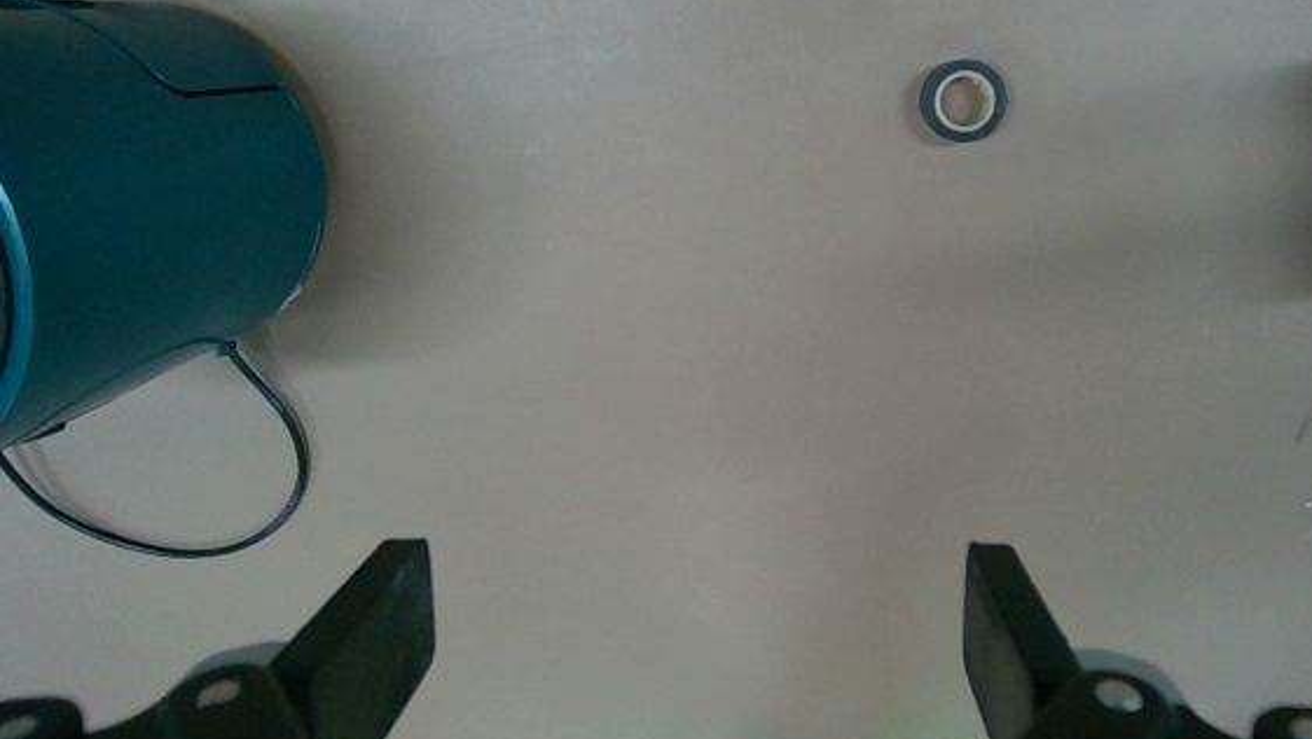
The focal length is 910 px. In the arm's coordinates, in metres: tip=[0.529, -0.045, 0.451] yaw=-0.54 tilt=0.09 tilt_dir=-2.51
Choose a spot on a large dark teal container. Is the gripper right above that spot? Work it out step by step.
Large dark teal container: pixel (164, 185)
Spot straight below the gripper: (764, 236)
Gap right in the picture ≈ -0.301 m
Gap up in the picture ≈ 0.054 m
Picture right, in the arm's axes = (cos(yaw), sin(yaw)) = (cos(-0.54), sin(-0.54)) = (0.858, -0.514)
Picture up, in the arm's axes = (-sin(yaw), cos(yaw)) = (0.514, 0.858)
Move = gap right × picture right + gap up × picture up = -0.301 × (0.858, -0.514) + 0.054 × (0.514, 0.858) = (-0.231, 0.201) m
Goal = tip + move = (0.529, -0.045) + (-0.231, 0.201) = (0.298, 0.156) m
Length of the move = √((-0.231)² + 0.201²) = 0.306 m
Lined up (within 0.02 m)? 0.306 ≥ 0.02, so no
